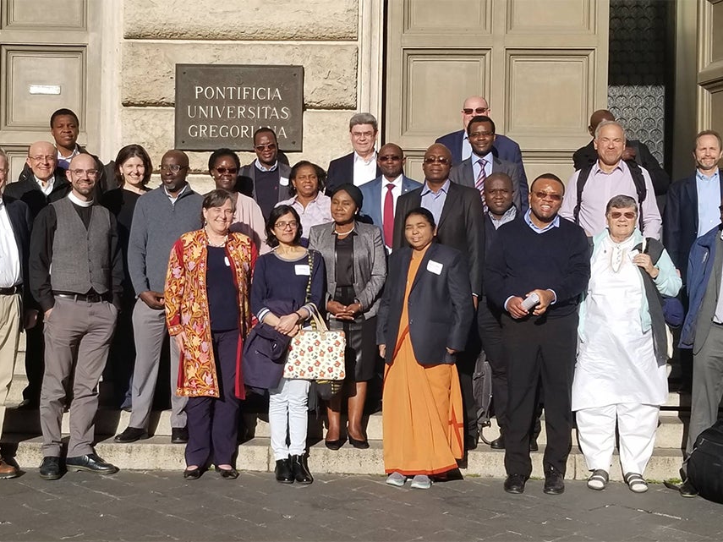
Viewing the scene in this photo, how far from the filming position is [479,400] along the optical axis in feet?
26.2

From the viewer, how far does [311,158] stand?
32.0ft

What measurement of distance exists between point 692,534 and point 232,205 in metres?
3.62

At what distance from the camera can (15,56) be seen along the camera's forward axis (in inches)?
403

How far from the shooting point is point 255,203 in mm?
8445

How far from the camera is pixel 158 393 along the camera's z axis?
840cm

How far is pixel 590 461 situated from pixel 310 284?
7.31 feet

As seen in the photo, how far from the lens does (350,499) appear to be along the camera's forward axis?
696 cm

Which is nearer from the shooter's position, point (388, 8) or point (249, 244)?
point (249, 244)

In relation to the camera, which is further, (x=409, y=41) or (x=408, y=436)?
(x=409, y=41)

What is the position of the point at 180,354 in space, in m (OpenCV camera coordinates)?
(-1.22, 0.57, 7.52)

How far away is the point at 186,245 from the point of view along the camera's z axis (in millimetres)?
7566

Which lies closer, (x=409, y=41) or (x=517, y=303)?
(x=517, y=303)

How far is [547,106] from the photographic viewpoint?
10.3 metres

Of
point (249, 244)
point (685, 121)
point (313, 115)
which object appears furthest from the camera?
point (685, 121)

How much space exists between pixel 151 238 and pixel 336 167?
1638 millimetres

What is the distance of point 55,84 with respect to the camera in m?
10.2

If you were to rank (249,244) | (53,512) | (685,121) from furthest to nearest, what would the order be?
1. (685,121)
2. (249,244)
3. (53,512)

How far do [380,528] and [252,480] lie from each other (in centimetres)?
146

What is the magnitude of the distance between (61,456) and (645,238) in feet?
13.9

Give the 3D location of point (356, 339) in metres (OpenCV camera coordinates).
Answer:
(-0.04, 0.48, 7.84)

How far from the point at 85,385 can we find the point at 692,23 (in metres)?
8.02

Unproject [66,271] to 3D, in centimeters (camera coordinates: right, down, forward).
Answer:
(-199, 0, 751)
